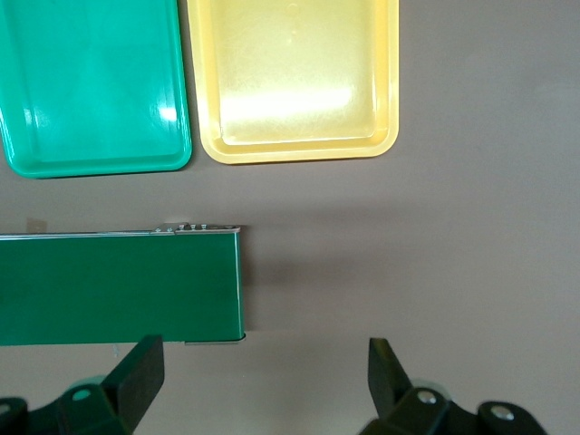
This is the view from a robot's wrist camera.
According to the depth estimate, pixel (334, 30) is 18.3 inches from the camera.
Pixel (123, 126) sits 19.1 inches from the camera.
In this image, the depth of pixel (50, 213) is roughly 20.0 inches.
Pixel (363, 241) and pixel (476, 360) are 10.7 inches apart.
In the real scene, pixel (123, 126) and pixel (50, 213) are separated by 6.7 inches, point to point.
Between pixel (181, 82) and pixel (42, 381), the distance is 20.4 inches.
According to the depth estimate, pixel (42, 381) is 22.0 inches from the camera.
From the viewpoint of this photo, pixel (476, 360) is 21.9 inches away.
